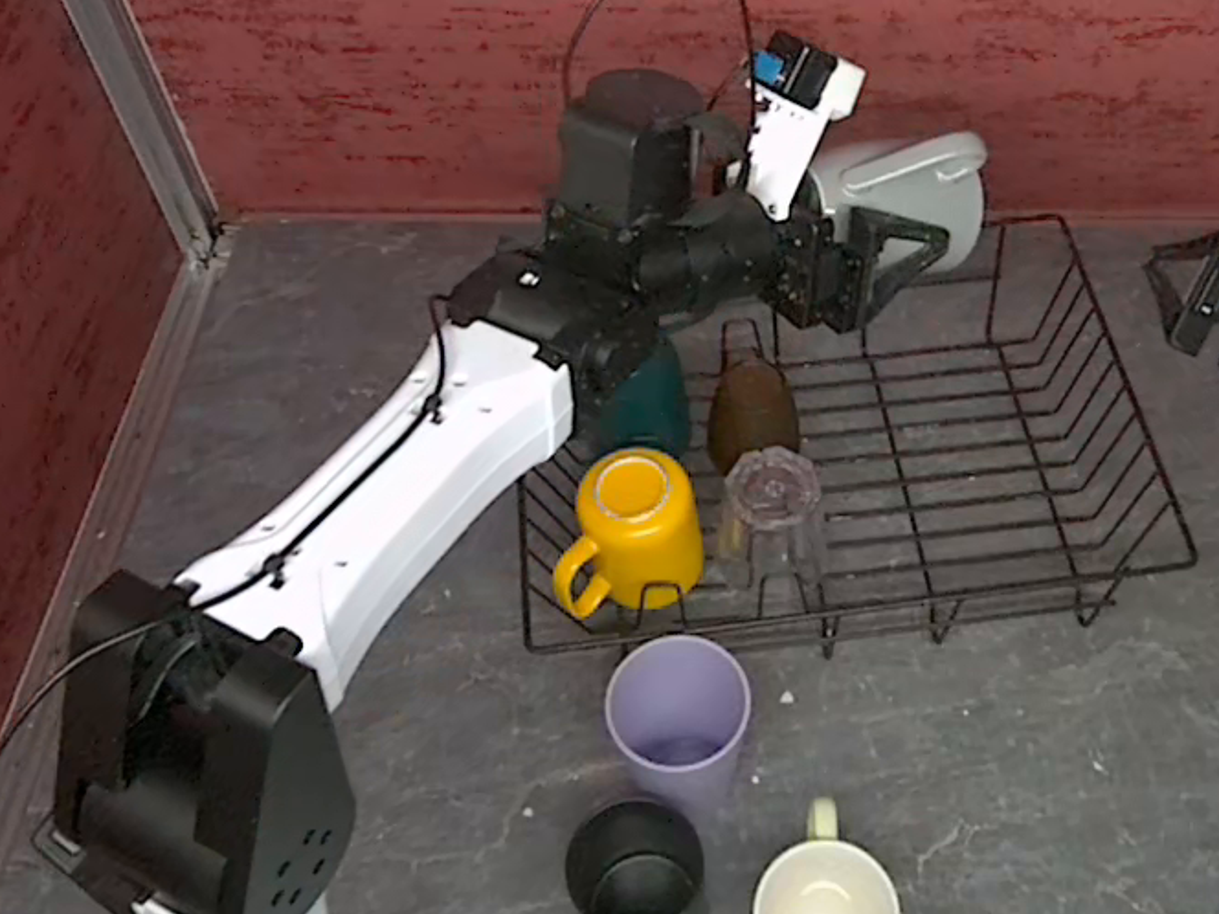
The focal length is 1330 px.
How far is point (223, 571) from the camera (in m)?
0.49
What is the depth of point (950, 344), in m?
1.15
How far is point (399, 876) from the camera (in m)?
0.86
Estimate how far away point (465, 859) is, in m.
0.87
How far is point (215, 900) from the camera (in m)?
0.47
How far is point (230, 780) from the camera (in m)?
0.46
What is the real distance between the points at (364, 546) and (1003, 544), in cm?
61.7
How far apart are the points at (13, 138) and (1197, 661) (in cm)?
95.1
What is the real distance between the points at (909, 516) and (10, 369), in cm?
68.1
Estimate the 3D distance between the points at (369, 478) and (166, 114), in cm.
78.9
